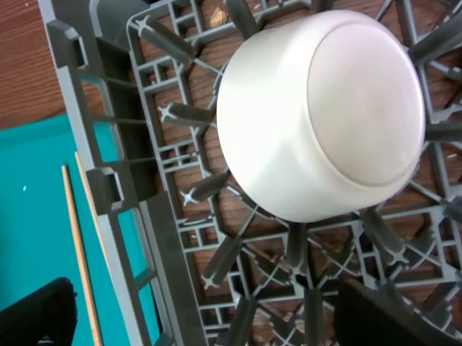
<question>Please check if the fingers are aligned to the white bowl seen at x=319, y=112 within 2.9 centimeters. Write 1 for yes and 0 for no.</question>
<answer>0</answer>
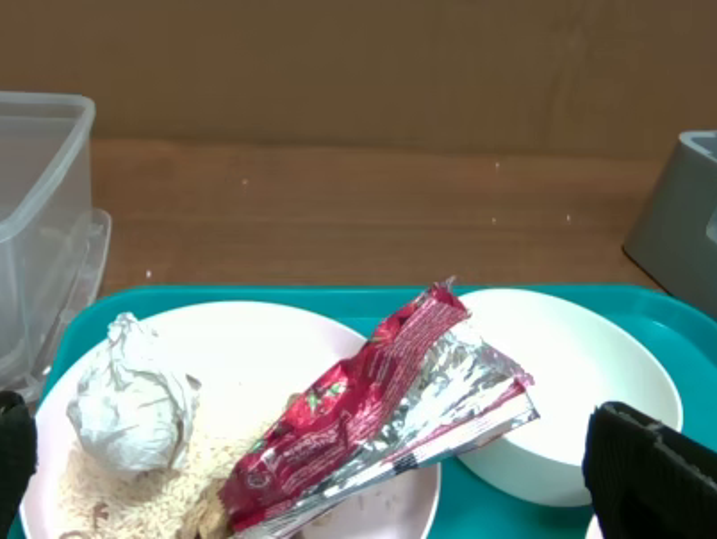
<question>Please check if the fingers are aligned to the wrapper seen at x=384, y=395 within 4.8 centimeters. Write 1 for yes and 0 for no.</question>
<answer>0</answer>
